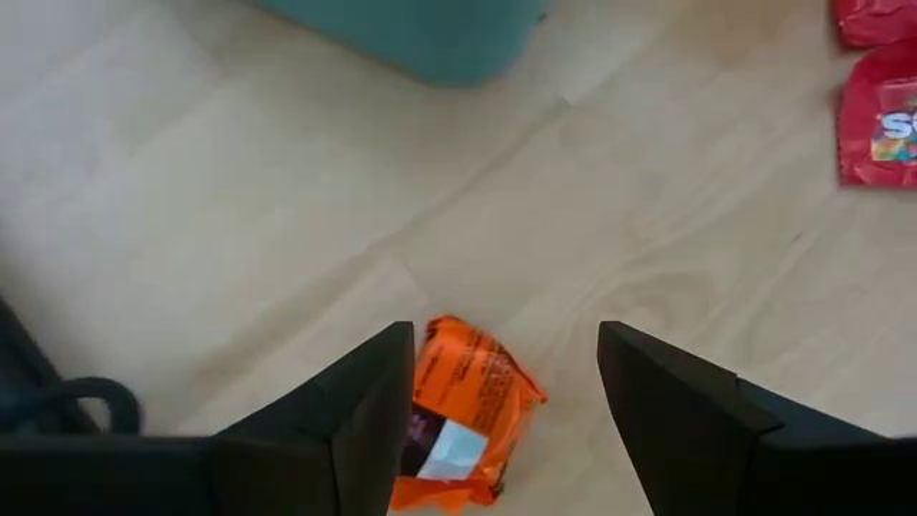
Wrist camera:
To line the gripper up with the orange packet located at 479,396, it needs to move 0.2 in to the left.
Centering the claw on the red candy packet located at 877,126 means moving it 6.0 in to the right and 1.7 in up.
The gripper's vertical error to the orange packet located at 479,396, expressed in its own frame, is 1.5 in down.
